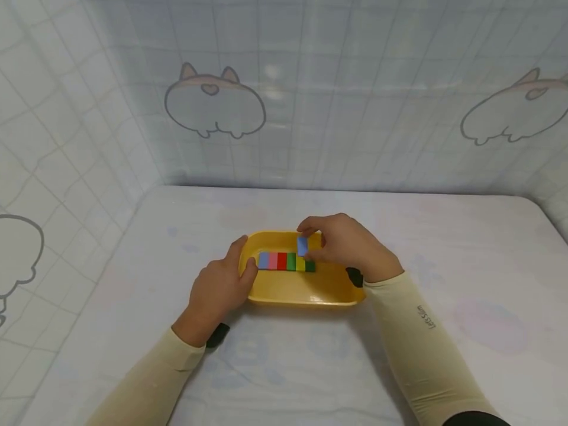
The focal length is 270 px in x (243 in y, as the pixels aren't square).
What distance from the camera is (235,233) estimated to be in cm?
66.3

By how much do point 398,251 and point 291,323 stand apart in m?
0.29

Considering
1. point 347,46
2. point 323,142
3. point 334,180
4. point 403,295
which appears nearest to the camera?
point 403,295

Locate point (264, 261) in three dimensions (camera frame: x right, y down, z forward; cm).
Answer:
(-4.0, 11.3, 57.5)

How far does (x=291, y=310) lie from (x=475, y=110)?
1.836ft

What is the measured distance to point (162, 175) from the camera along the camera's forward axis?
2.428 ft

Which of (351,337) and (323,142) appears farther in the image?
(323,142)

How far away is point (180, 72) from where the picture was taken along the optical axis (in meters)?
0.49

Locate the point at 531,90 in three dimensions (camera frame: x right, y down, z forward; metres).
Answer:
(0.456, -0.250, 0.517)

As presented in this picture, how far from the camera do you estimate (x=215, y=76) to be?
1.634 ft

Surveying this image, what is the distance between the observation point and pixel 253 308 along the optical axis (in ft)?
1.69

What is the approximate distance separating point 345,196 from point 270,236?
0.24 m

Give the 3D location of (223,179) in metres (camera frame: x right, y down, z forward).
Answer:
(-0.162, -0.098, 0.725)

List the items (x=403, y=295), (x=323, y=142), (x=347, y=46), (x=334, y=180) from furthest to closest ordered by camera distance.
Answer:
(x=334, y=180)
(x=323, y=142)
(x=347, y=46)
(x=403, y=295)

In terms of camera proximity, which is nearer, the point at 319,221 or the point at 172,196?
the point at 319,221

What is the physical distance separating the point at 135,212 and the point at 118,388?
0.43 metres

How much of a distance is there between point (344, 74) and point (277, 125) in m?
0.17

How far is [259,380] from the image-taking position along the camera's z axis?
436 mm

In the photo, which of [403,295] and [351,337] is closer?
[403,295]

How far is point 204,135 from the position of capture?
2.019 ft

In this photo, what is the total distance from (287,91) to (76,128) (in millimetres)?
370

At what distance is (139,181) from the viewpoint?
0.69m

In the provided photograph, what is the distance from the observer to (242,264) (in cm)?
51.4
